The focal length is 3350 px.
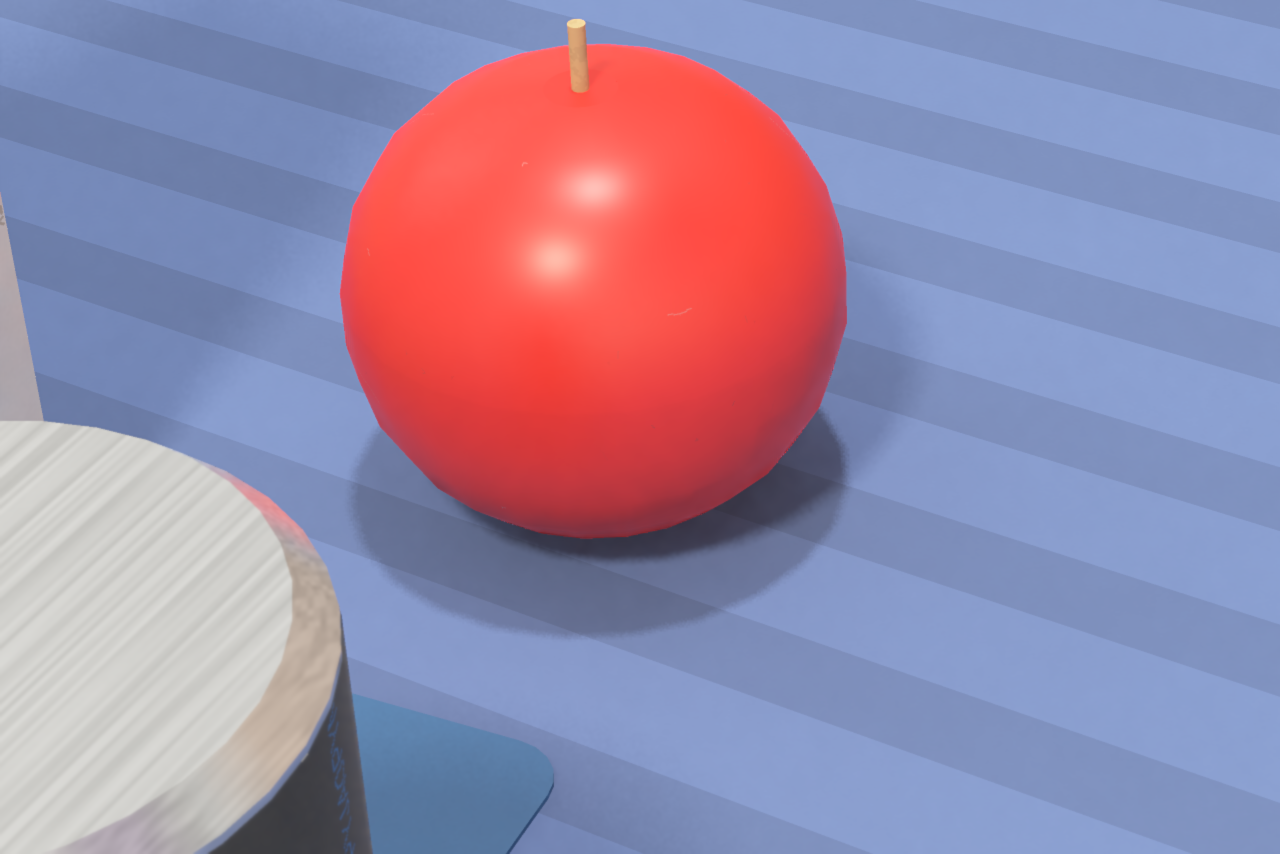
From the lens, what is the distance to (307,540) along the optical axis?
319 millimetres

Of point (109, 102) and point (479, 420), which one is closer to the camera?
point (479, 420)

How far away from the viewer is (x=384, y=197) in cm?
46.6

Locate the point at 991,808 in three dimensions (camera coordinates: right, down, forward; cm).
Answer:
(4.6, 5.0, 44.1)

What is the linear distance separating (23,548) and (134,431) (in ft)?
0.676

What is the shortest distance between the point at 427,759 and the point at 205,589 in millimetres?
149

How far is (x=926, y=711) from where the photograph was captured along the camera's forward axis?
1.499ft

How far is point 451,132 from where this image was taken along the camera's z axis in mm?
463

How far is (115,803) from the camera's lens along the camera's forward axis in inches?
11.21

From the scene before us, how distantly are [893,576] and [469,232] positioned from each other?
3.20 inches

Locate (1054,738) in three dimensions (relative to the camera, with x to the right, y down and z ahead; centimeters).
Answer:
(5.6, 4.2, 45.1)

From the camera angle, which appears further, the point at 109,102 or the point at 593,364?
the point at 109,102

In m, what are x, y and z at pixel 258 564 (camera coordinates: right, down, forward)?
(-0.035, 0.013, 0.310)

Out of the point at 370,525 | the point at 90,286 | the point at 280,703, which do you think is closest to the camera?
the point at 280,703

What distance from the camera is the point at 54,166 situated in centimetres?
58.4

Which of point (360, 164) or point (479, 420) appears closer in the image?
point (479, 420)

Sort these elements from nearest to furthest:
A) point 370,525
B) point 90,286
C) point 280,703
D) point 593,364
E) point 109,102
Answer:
point 280,703 < point 593,364 < point 370,525 < point 90,286 < point 109,102

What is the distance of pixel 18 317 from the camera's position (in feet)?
1.530

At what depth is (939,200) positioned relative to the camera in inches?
22.09

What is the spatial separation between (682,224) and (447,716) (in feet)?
0.246

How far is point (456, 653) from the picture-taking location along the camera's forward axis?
47.2 centimetres

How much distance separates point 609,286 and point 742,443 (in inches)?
1.27

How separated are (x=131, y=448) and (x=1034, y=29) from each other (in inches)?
12.34
